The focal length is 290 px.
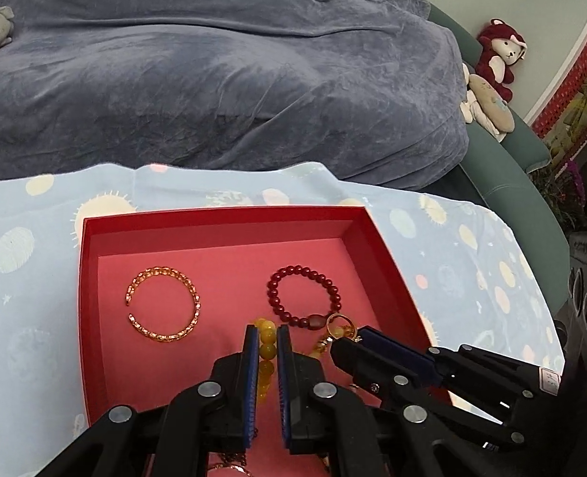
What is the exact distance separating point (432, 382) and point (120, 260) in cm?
23.3

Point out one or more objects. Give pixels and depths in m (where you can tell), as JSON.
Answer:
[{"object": "dark red bead bracelet", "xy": [305, 298]}, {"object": "blue-grey covered sofa", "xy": [196, 68], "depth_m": 0.567}, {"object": "dark stone", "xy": [316, 321], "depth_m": 0.233}, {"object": "gold chain bangle", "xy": [163, 302]}, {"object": "red tray", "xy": [219, 222], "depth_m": 0.222}, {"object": "yellow bead bracelet", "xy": [267, 343]}]

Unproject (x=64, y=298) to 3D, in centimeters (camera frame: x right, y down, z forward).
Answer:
(-17.3, 4.3, 16.8)

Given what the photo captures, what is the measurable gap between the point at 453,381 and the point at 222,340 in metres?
0.16

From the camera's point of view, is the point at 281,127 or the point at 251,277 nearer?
the point at 251,277

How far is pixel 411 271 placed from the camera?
32.3 centimetres

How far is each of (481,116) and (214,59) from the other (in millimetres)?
1529

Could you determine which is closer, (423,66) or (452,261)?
(452,261)

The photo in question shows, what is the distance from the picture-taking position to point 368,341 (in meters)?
0.16

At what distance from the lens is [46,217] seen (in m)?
0.20

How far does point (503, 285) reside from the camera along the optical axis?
1.314ft

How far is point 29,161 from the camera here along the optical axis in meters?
0.47

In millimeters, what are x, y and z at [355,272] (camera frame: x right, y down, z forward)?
(62, 33, 285)

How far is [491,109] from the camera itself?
1309 mm

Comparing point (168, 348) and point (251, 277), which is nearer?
point (168, 348)

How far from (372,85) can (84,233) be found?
92.0cm

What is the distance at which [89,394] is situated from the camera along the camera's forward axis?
11.0cm

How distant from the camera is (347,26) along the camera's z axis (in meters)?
0.89
